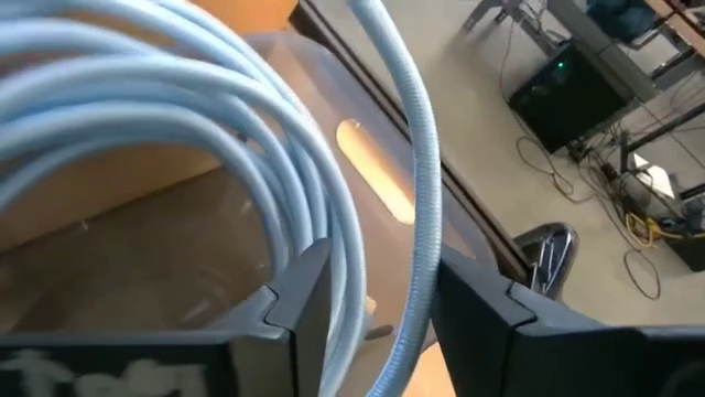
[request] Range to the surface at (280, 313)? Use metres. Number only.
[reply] 0.06
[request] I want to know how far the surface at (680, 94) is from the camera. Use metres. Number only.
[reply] 2.90
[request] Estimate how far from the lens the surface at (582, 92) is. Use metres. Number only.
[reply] 2.37
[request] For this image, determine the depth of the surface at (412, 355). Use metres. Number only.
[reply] 0.09
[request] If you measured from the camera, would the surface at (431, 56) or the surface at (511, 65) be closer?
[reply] surface at (431, 56)
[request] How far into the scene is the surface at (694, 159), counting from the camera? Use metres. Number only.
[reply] 3.23
